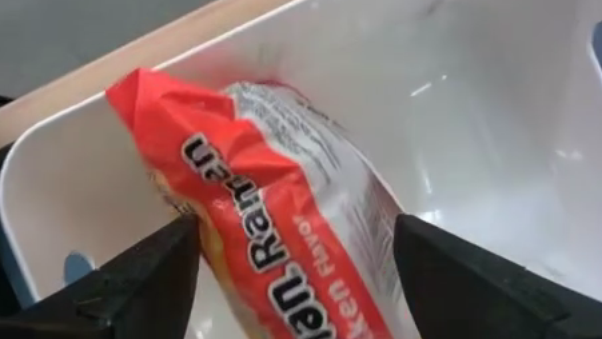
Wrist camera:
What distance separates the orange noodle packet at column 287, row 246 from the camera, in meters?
0.097 meters
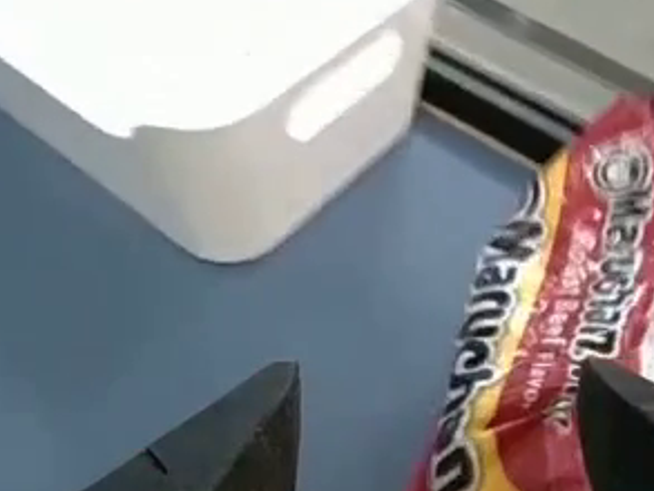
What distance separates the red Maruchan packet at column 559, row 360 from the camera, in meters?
0.148 meters
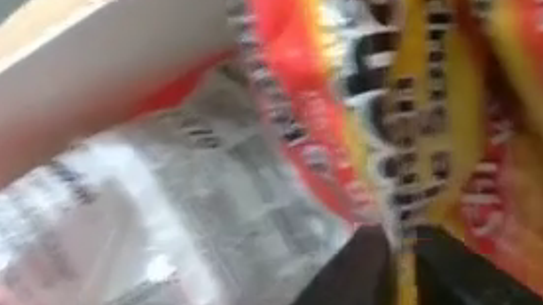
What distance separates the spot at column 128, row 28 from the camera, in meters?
0.150 meters
